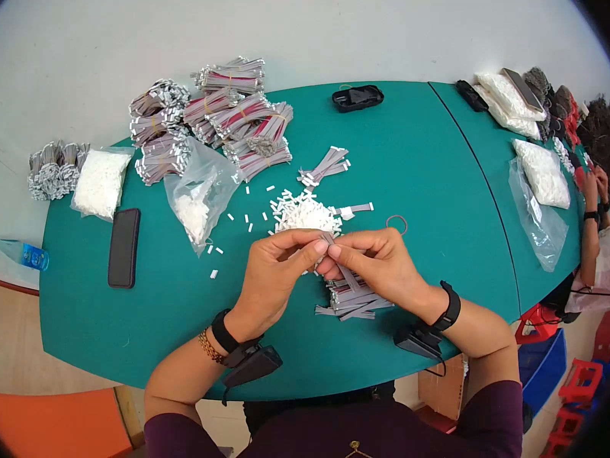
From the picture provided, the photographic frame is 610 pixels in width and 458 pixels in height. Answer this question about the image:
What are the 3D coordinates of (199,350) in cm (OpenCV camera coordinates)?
(-12.4, 14.8, 23.4)

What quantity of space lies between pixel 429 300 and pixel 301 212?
0.734ft

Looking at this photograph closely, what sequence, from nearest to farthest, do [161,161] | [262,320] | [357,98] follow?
[262,320]
[161,161]
[357,98]

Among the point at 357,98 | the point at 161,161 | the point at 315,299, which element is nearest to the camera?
the point at 315,299

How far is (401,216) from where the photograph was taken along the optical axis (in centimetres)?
36.2

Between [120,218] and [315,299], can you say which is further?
[120,218]

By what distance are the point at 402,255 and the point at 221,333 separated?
216 millimetres

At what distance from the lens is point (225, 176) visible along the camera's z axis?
0.313m

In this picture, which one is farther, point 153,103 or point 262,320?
point 153,103

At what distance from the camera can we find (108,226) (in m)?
0.369

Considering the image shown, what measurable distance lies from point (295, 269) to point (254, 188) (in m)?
0.205

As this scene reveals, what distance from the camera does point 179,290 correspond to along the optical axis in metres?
0.338

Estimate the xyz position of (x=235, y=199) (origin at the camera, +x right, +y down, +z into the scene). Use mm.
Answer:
(-119, -51, 387)

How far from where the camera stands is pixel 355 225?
0.365 meters

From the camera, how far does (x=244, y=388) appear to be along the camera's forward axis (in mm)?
306

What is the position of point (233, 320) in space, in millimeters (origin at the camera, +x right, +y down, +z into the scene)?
(-75, 99, 231)

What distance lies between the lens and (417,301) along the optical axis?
227mm

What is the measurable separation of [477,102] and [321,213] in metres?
0.567

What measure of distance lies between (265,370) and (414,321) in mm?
191

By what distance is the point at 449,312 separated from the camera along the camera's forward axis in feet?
0.749

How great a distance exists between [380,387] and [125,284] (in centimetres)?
59.2

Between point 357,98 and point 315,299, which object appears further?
point 357,98

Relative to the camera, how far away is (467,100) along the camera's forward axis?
0.451 m
